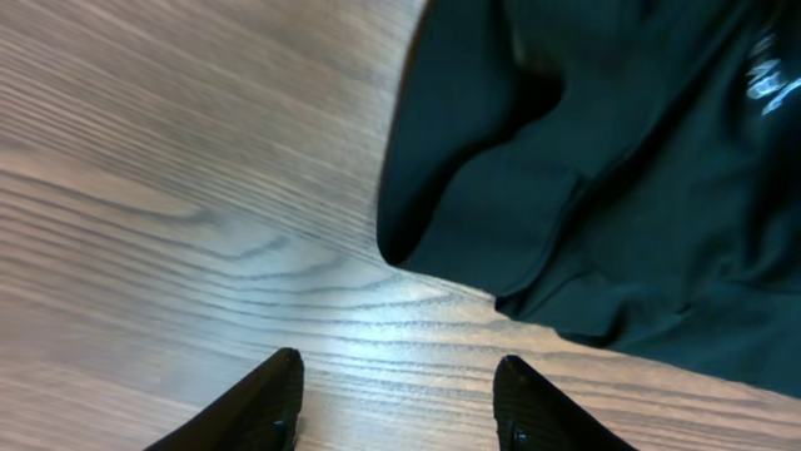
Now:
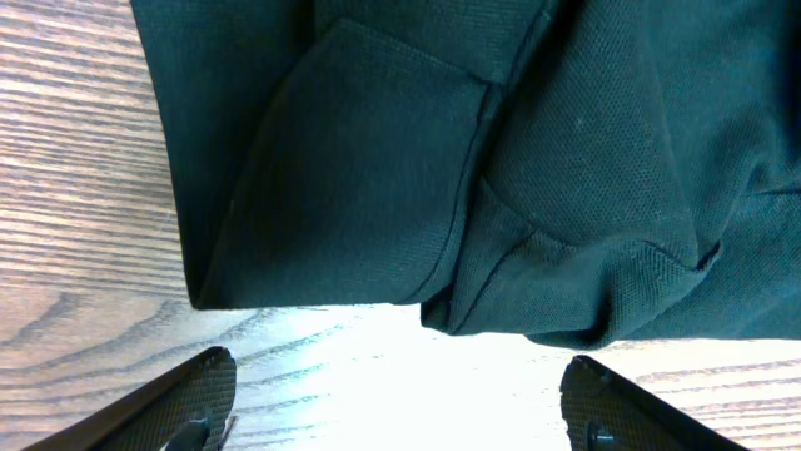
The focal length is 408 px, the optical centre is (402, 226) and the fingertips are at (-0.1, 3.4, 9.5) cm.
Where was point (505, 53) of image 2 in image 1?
[597, 164]
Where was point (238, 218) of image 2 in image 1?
[437, 222]
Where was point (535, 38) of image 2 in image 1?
[619, 161]
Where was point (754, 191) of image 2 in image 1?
[720, 277]
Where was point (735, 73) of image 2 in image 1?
[723, 206]
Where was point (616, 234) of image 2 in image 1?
[639, 282]
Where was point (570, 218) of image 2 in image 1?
[616, 267]
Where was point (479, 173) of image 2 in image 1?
[566, 228]
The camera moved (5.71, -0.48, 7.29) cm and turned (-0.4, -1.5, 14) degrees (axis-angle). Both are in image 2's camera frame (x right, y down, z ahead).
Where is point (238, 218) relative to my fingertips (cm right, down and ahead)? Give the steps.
Match in image 1: (437, 222)
Lens distortion: small
Corrected for the turn = (437, 222) rotated by (0.4, 1.5, -14) degrees = (445, 209)
Parallax in x = 445 − 238 = 207 px
Pixels from centre = 445 − 402 = 43 px
Depth = (focal length × move right − pixels from centre × move ahead) / parallax = (408 × 5.71 − 43 × 7.29) / 207 = (2329.68 − 313.47) / 207 = 2016.21 / 207 = 9.7 cm
Right of the camera = (x − centre x) × depth / focal length = (238 − 402) × 9.7 / 408 = -3.9 cm
Down from the camera = (y − centre y) × depth / focal length = (218 − 226) × 9.7 / 408 = -0.2 cm
Offset = (right, down, depth) − fingertips = (-3.9, -0.2, 9.7) − (-0.1, 3.4, 9.5) = (-3.8, -3.6, 0.2) cm
Is that point where the fingertips would close? no
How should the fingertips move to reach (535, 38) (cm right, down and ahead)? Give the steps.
Match in image 1: (619, 161)
Lens distortion: small
Corrected for the turn = (619, 161) rotated by (0.4, 1.5, -14) degrees = (610, 104)
Parallax in x = 610 − 535 = 75 px
Pixels from centre = 610 − 402 = 208 px
Depth = (focal length × move right − pixels from centre × move ahead) / parallax = (408 × 5.71 − 208 × 7.29) / 75 = (2329.68 − 1516.32) / 75 = 813.36 / 75 = 10.8 cm
Right of the camera = (x − centre x) × depth / focal length = (535 − 402) × 10.8 / 408 = 3.5 cm
Down from the camera = (y − centre y) × depth / focal length = (38 − 226) × 10.8 / 408 = -5.0 cm
Offset = (right, down, depth) − fingertips = (3.5, -5.0, 10.8) − (-0.1, 3.4, 9.5) = (3.6, -8.4, 1.3) cm
Is that point where the fingertips would close? no
